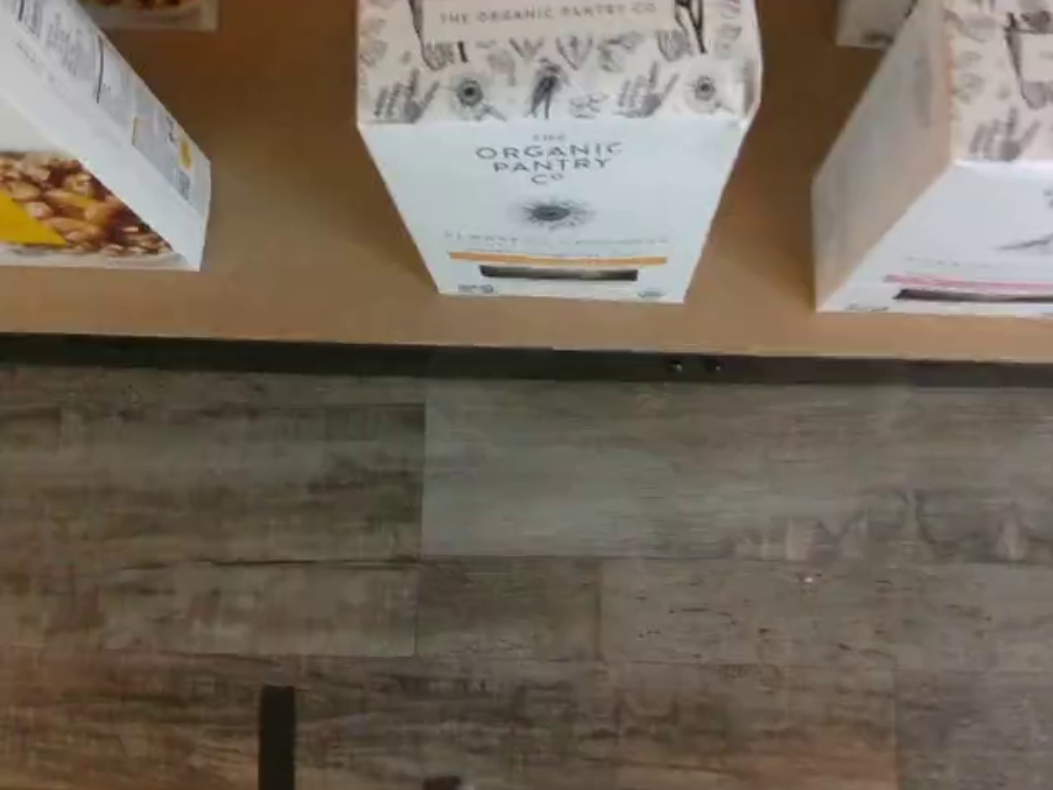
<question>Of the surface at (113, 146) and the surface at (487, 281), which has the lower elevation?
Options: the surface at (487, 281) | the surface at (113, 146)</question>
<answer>the surface at (487, 281)</answer>
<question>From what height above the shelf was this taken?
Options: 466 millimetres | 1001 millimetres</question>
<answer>466 millimetres</answer>
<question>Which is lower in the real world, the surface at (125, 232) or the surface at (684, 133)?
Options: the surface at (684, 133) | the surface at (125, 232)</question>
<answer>the surface at (125, 232)</answer>
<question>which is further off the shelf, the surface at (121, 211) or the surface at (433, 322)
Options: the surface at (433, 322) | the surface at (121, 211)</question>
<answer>the surface at (121, 211)</answer>
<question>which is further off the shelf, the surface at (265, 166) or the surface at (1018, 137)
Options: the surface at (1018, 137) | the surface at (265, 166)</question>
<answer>the surface at (1018, 137)</answer>
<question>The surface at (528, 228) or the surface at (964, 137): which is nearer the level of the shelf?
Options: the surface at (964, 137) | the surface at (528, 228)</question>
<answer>the surface at (528, 228)</answer>
